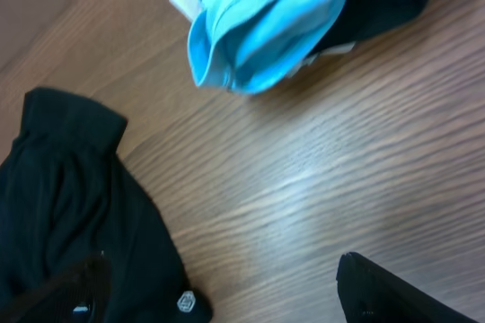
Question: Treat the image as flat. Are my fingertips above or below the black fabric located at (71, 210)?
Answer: below

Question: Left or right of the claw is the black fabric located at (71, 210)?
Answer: left

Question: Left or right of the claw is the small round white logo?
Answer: left

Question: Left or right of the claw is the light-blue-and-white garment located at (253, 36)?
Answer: right

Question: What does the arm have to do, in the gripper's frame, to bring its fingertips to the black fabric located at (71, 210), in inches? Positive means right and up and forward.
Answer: -8.2, -6.1, 10.2

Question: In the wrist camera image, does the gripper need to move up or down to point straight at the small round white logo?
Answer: down

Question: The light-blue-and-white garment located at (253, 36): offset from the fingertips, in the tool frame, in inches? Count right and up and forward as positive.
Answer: 0.7, 2.6, 4.8

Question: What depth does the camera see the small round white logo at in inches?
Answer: 11.8

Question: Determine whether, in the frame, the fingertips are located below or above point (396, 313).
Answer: above

